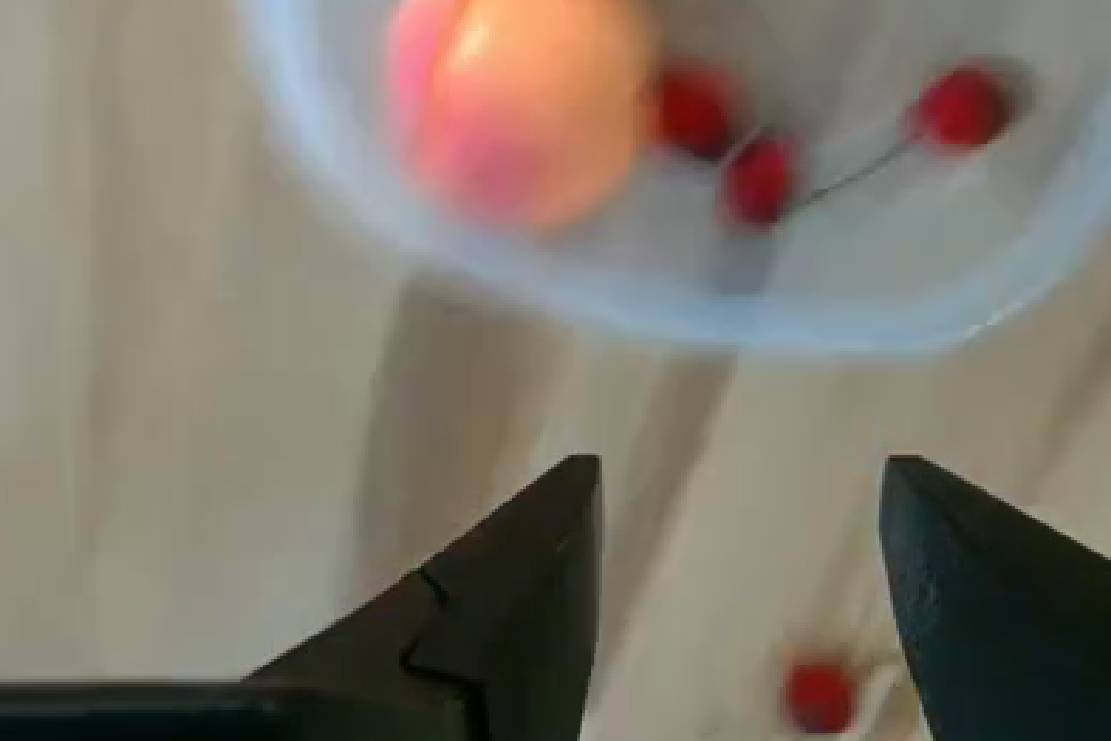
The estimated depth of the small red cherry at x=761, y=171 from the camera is 214mm.
